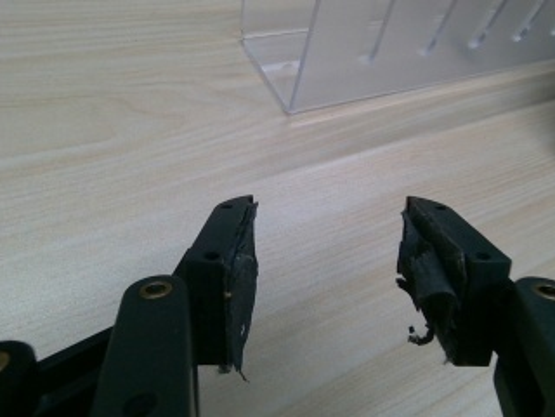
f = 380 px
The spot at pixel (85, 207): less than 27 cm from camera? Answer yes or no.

yes

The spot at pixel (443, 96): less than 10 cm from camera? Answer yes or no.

no

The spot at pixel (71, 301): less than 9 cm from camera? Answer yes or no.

no

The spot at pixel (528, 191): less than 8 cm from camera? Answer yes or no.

no

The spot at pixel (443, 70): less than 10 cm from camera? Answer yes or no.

no

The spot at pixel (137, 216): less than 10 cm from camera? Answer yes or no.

no

